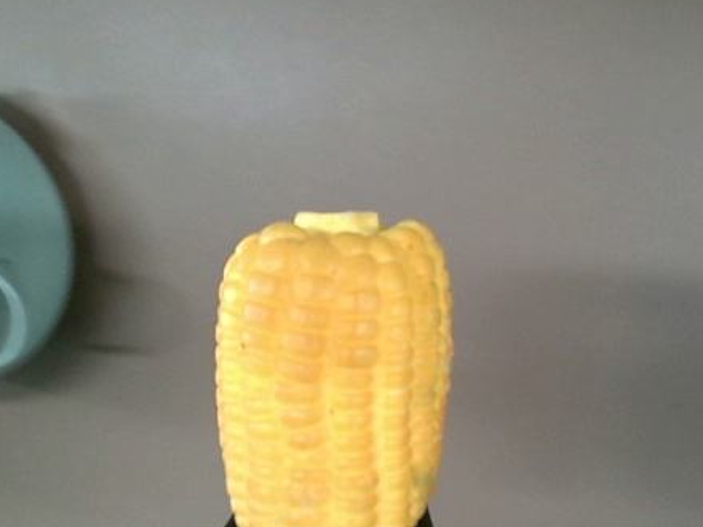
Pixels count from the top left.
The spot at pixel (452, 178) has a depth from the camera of 0.478 m.
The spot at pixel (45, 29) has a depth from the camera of 0.521 m.
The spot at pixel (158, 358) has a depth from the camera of 0.551 m.
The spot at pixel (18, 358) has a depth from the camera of 0.464 m.
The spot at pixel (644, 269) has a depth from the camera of 0.461 m.
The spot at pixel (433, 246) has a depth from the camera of 0.126 m.
